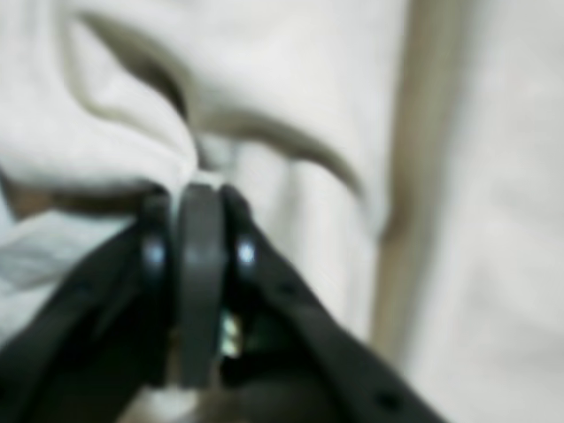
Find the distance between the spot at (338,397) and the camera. ~65 millimetres
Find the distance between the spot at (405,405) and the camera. ~65 millimetres
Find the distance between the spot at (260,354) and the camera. ~90 millimetres
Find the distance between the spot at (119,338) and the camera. ~83 millimetres
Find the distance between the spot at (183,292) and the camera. ~95 millimetres
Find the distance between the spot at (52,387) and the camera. ~61 millimetres
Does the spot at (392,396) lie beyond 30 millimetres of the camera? Yes
